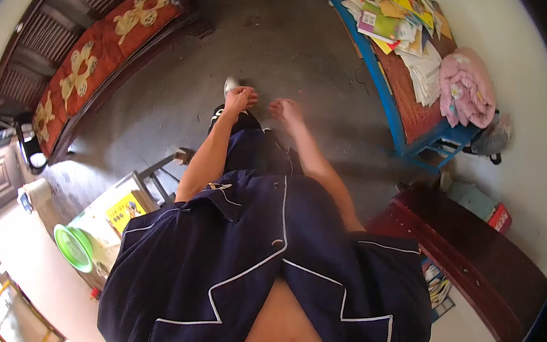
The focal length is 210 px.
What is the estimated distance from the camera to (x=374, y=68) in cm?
84.9

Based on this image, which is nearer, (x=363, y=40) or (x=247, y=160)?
(x=247, y=160)

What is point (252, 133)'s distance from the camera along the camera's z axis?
57.4 cm

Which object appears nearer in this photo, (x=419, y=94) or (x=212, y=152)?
(x=212, y=152)

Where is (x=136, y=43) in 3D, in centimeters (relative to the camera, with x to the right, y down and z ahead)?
(-71.5, -69.0, 74.7)

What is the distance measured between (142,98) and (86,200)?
1141mm

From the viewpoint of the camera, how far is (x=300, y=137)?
494mm

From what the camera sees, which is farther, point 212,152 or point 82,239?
point 82,239

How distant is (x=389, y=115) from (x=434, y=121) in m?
0.381

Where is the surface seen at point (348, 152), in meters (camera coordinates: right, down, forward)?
(0.542, -0.130, 1.409)

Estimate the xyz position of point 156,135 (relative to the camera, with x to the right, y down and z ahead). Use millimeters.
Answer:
(-816, -254, 1247)

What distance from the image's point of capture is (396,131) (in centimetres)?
93.7

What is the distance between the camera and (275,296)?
18.3 cm

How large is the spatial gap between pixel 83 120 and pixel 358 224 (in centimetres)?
179.6

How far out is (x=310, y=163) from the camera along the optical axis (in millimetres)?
455

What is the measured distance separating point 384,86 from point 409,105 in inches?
7.32

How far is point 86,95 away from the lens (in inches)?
31.35

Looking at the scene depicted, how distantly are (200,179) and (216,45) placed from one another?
115.8cm

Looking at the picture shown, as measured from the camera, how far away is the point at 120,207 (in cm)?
72.5

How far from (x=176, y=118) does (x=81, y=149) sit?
0.953 metres

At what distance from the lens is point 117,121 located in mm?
1120

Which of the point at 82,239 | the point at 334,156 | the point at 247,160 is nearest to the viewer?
the point at 247,160

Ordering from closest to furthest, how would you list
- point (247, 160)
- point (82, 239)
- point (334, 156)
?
point (247, 160)
point (82, 239)
point (334, 156)
